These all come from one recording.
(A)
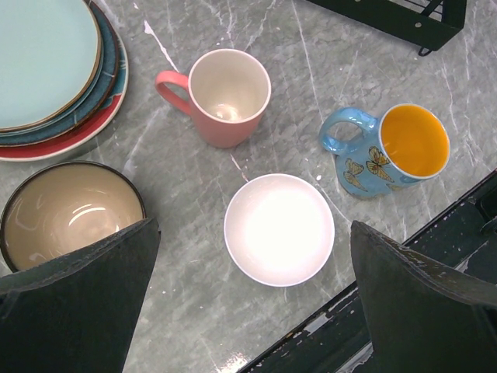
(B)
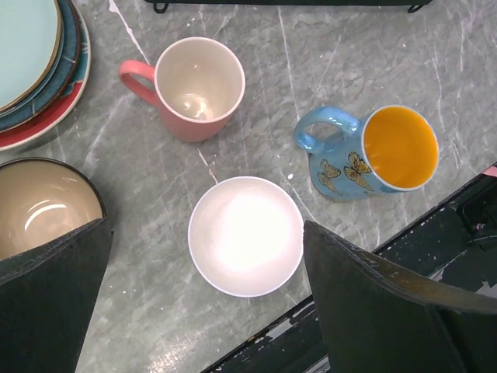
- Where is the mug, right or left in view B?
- right
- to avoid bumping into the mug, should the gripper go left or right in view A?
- left
